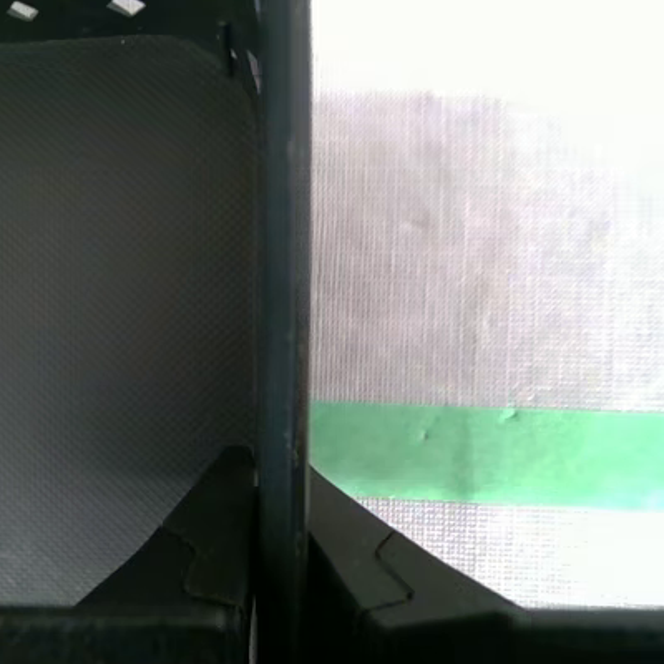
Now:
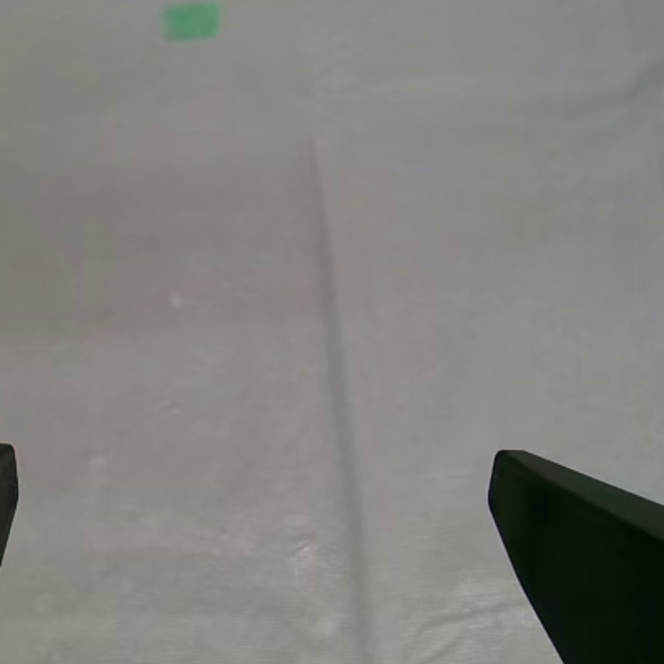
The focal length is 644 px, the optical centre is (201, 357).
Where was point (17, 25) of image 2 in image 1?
out of view
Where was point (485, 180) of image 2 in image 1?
out of view
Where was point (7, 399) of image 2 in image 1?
out of view
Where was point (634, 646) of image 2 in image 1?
on the gripper
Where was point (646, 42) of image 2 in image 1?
out of view
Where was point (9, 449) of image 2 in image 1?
on the gripper
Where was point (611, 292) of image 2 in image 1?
out of view
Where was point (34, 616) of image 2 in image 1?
out of view
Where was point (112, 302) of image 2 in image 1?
out of view
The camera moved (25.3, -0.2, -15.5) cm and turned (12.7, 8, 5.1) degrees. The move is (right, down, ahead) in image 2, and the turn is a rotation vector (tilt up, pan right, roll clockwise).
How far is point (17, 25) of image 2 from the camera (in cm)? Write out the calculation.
Same point in image 1: out of view, so can't triangulate
Depth: about 33.1 cm
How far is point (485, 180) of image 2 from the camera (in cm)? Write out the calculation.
Same point in image 1: out of view, so can't triangulate
Depth: about 31.3 cm
